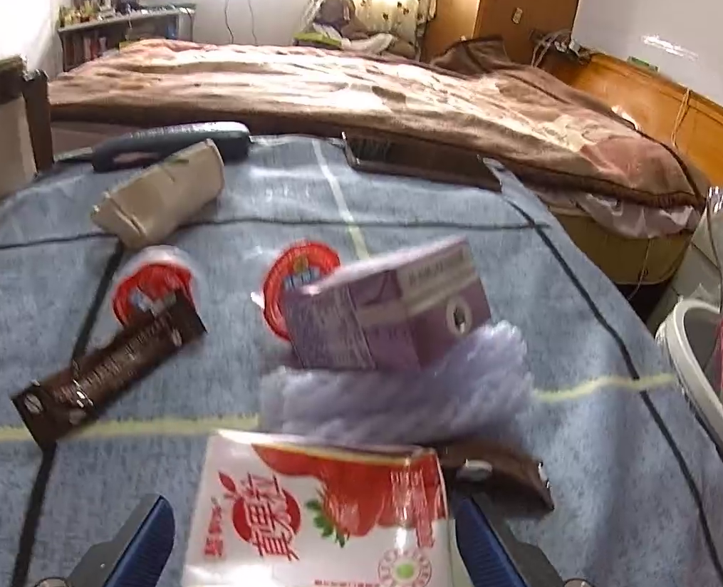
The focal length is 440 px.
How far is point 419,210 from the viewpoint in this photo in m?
0.341

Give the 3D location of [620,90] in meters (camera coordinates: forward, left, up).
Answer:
(1.507, -1.112, 0.931)

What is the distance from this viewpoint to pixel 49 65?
1.688 m

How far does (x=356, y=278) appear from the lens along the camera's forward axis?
150 millimetres

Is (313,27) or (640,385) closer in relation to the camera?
(640,385)

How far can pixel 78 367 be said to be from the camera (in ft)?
0.500

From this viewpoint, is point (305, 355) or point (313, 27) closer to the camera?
point (305, 355)

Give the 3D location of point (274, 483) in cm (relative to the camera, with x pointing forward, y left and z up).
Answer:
(10.9, 2.3, -5.1)

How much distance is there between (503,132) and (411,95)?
0.929 feet

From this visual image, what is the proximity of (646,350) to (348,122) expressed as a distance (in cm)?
61.4

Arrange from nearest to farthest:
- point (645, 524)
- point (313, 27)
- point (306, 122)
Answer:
point (645, 524) < point (306, 122) < point (313, 27)

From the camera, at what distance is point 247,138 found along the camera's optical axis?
38.1 cm

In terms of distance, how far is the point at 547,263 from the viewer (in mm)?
308

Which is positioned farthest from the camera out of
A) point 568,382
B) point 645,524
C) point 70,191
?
point 70,191

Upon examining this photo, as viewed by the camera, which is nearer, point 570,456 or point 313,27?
point 570,456

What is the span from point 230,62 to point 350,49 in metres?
1.277

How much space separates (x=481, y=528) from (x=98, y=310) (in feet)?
0.674

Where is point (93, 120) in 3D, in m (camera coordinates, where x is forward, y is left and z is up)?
(0.574, 0.410, 0.304)

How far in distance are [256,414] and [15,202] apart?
303 mm

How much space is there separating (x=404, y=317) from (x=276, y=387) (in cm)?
5.0

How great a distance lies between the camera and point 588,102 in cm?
144.4

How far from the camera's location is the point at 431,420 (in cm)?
15.2

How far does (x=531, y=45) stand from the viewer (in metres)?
1.903
